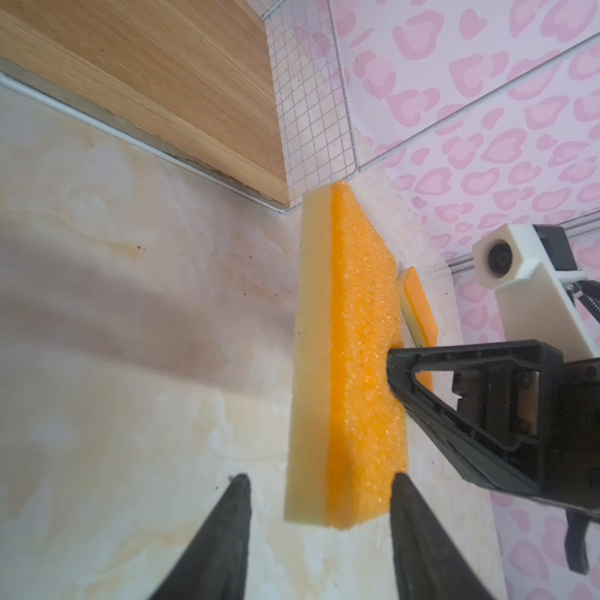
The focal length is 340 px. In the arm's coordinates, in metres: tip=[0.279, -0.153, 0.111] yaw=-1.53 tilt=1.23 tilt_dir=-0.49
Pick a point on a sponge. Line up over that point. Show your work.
Sponge: pixel (346, 441)
Going straight down, the gripper lands at: (119, 494)
Offset right in the image ≈ 0.014 m
Offset up in the image ≈ 0.014 m
Image right, in the arm's axes = (cos(yaw), sin(yaw)) = (cos(-1.53), sin(-1.53)) = (0.041, -0.999)
Image up, in the arm's axes = (-sin(yaw), cos(yaw)) = (0.999, 0.041)
Move = offset right · image right + offset up · image up = 0.014 · (0.041, -0.999) + 0.014 · (0.999, 0.041) = (0.015, -0.013) m
New position = tip + move = (0.279, -0.153) + (0.015, -0.013) = (0.294, -0.166) m
Length of the move = √(0.015² + (-0.013)²) = 0.01985 m
Already lined up (within 0.02 m)? 0.01985 < 0.02, so yes
